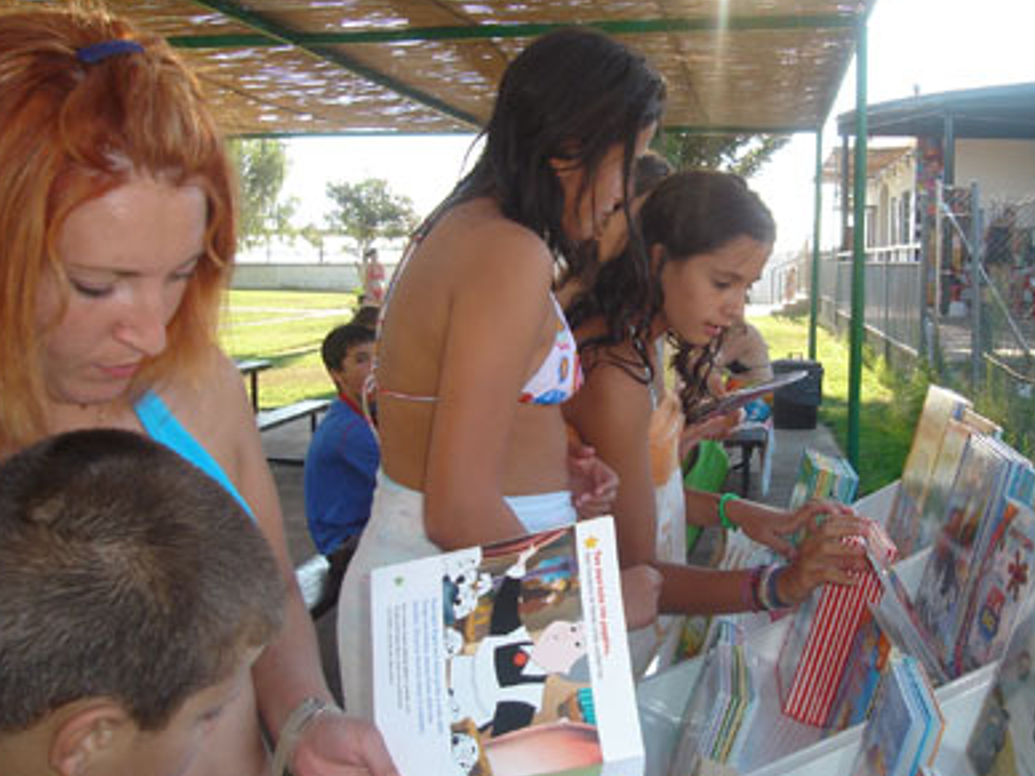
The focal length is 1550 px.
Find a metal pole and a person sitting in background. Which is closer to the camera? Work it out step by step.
Metal pole: pixel (857, 244), depth ≈ 490.7 cm
Person sitting in background: pixel (342, 449), depth ≈ 358.2 cm
Comparison: 358.2 < 490.7
Closer: person sitting in background
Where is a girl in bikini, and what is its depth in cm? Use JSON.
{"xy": [500, 324], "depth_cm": 173.8}
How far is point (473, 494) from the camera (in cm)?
175.1
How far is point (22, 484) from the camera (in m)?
1.22
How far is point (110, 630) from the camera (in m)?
1.19
